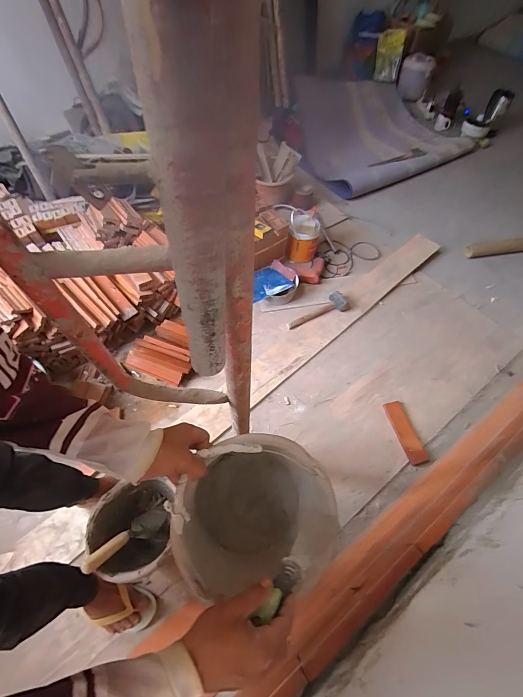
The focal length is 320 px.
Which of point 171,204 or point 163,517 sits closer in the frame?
point 171,204

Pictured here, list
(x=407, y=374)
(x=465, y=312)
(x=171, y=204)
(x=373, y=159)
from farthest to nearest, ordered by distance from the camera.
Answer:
1. (x=373, y=159)
2. (x=465, y=312)
3. (x=407, y=374)
4. (x=171, y=204)

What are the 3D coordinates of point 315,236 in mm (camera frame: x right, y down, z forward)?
(255, -521, 1515)

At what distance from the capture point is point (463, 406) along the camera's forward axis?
1.215 m

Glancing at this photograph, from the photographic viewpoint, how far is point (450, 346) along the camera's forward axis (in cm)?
134.6

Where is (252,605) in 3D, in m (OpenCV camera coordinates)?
(-0.010, 0.295, 0.357)

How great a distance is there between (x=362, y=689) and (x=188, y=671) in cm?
20.0

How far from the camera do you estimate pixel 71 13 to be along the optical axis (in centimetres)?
158.9

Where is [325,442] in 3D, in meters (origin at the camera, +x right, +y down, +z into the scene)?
(0.232, 0.336, 1.130)

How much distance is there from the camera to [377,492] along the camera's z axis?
1.039 metres

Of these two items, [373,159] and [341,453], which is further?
[373,159]

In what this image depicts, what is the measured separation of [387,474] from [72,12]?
2415mm

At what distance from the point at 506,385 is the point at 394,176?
1.625 meters

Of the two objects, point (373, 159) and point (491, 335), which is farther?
point (373, 159)

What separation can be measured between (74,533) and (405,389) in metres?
1.233

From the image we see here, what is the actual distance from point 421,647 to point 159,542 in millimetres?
767

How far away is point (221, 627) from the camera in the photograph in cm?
32.2

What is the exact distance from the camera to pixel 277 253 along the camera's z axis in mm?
1540

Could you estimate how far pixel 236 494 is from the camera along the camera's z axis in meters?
0.589

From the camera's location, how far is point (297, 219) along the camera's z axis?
1.546 m

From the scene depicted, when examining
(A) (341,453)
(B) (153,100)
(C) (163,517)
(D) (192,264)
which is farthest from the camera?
(A) (341,453)

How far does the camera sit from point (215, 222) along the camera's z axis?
212 mm

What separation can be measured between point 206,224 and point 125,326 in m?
1.211
